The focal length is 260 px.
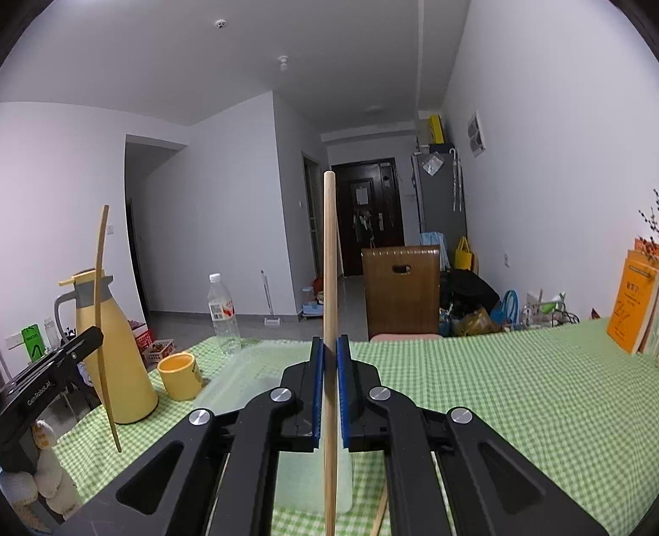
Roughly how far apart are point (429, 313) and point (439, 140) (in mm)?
2499

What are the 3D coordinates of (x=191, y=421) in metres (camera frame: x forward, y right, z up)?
(0.061, -0.041, -0.046)

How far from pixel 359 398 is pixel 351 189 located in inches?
193.54

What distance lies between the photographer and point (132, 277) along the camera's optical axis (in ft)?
7.287

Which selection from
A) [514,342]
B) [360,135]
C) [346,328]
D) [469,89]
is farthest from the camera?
[360,135]

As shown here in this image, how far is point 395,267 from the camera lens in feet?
4.166

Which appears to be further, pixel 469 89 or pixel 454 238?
pixel 454 238

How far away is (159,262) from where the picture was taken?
340.9 cm

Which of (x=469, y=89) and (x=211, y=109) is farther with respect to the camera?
(x=211, y=109)

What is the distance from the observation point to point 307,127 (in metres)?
3.649

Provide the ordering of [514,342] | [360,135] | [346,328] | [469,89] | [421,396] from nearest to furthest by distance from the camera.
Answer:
[421,396], [514,342], [469,89], [346,328], [360,135]

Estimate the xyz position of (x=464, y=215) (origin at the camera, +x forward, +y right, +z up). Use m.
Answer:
(2.712, 1.564, 0.621)

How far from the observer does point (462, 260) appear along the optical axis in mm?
2579

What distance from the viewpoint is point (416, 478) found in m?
0.045

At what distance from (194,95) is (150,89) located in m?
0.561

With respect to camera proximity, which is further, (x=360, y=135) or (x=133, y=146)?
(x=360, y=135)

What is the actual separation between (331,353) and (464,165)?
9.639ft

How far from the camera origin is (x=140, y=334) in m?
2.186

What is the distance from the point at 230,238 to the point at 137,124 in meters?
1.919

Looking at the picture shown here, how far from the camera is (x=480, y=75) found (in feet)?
4.251

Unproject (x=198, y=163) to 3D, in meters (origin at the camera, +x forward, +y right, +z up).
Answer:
(2.925, -1.697, 1.363)

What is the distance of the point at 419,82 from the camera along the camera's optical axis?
2308 mm

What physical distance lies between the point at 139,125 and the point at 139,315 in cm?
220.5
